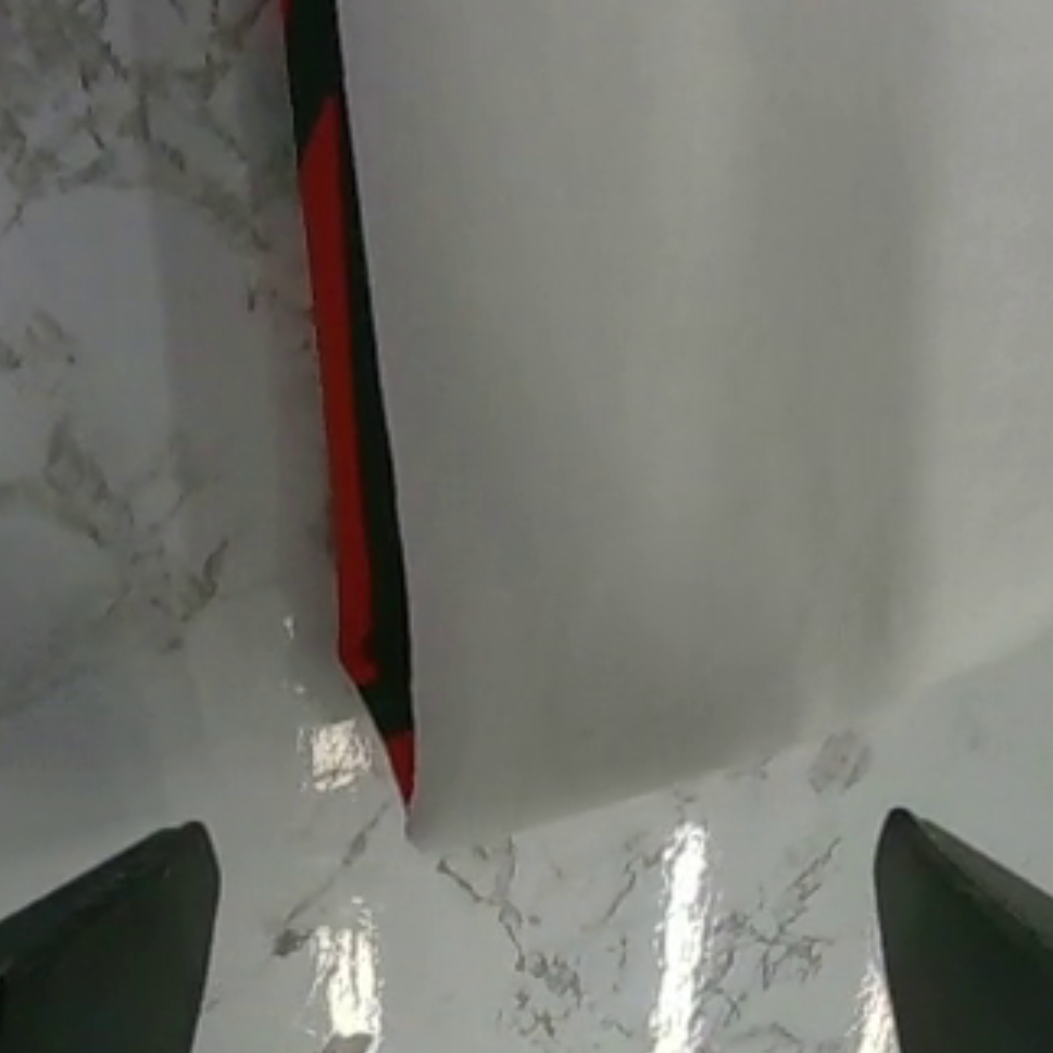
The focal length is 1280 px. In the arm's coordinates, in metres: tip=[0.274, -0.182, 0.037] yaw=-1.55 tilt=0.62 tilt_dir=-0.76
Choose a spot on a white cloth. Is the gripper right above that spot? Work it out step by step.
White cloth: at (885, 291)
Going straight down, the gripper lands at: (512, 826)
Gap right in the picture ≈ 0.043 m
Gap up in the picture ≈ 0.060 m
Picture right, in the arm's axes = (cos(yaw), sin(yaw)) = (cos(-1.55), sin(-1.55)) = (0.021, -1.000)
Picture up, in the arm's axes = (-sin(yaw), cos(yaw)) = (1.000, 0.021)
Move = gap right × picture right + gap up × picture up = 0.043 × (0.021, -1.000) + 0.060 × (1.000, 0.021) = (0.061, -0.042) m
Target = tip + move = (0.274, -0.182) + (0.061, -0.042) = (0.335, -0.224) m
Length of the move = √(0.061² + (-0.042)²) = 0.074 m
Lined up (within 0.02 m)? 0.074 ≥ 0.02, so no
